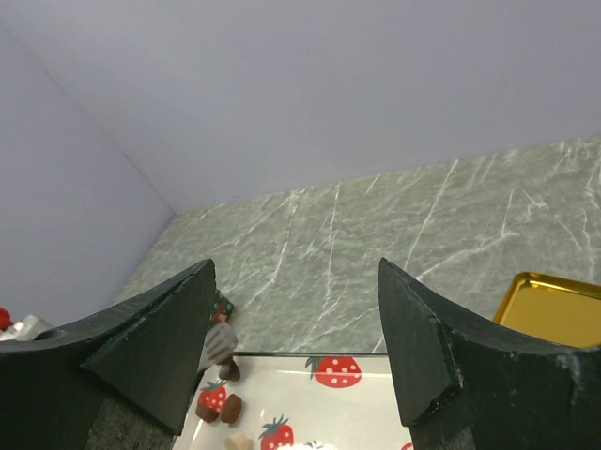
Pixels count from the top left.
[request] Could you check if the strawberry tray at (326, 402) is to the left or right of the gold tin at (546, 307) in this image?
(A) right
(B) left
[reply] B
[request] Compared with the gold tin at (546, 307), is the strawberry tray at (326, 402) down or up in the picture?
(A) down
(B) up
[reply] A
